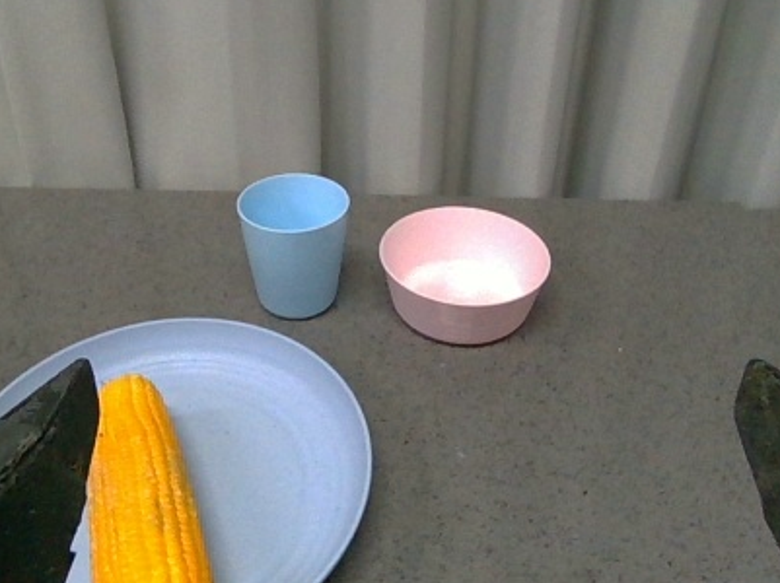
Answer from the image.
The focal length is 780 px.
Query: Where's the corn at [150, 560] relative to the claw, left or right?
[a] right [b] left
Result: [b]
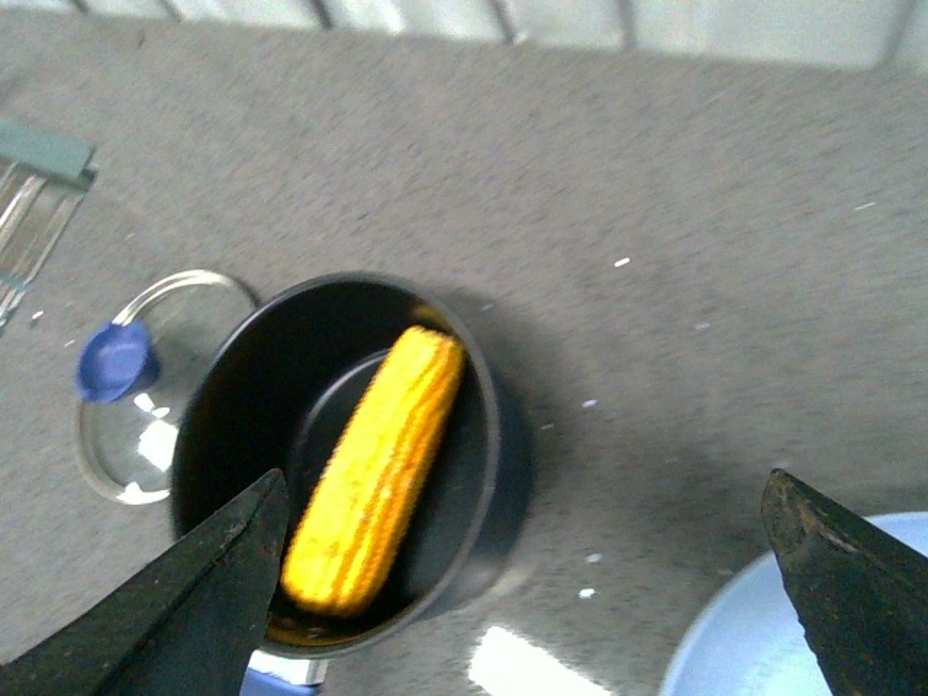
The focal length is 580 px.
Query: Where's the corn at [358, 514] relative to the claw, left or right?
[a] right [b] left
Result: [b]
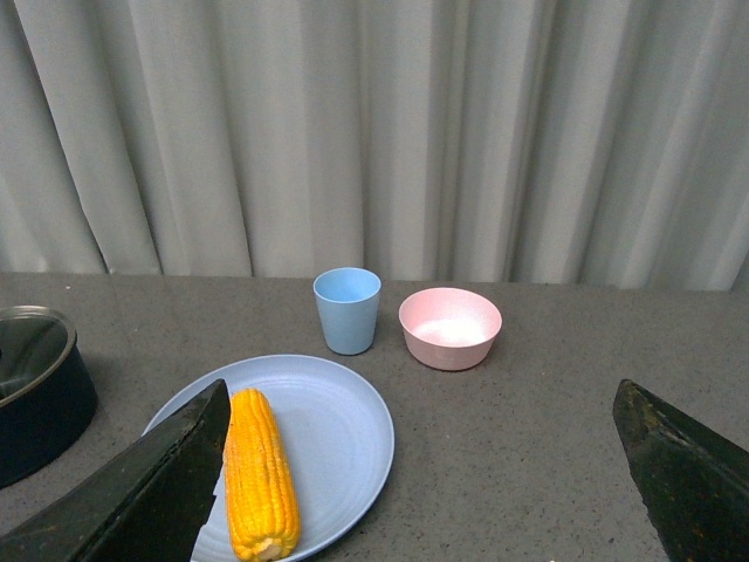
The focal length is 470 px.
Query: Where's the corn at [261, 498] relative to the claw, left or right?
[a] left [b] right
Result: [a]
